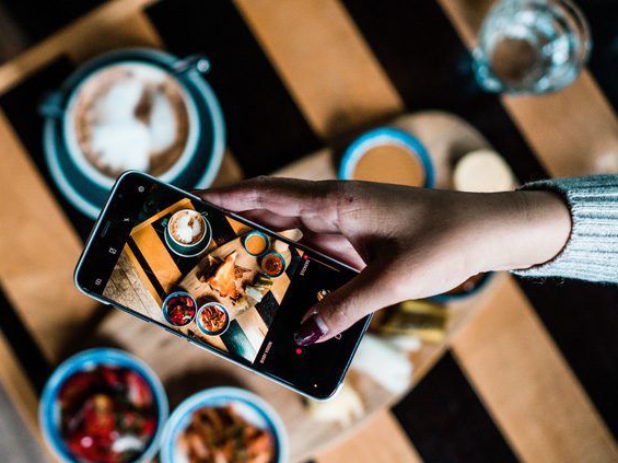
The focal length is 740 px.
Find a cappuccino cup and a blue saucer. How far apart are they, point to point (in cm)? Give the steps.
Cappuccino cup: pixel (131, 122), depth ≈ 54.8 cm
Blue saucer: pixel (186, 178), depth ≈ 56.5 cm
Difference in the image plane ≈ 5.7 cm
Depth difference = 56.5 - 54.8 = 1.7 cm
Total distance = √(difference in the image plane² + depth difference²) = √(5.7² + 1.7²) = 5.9 cm
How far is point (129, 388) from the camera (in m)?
0.574
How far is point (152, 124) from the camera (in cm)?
55.2
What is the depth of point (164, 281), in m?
0.474
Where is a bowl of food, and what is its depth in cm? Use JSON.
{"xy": [103, 413], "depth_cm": 56.6}
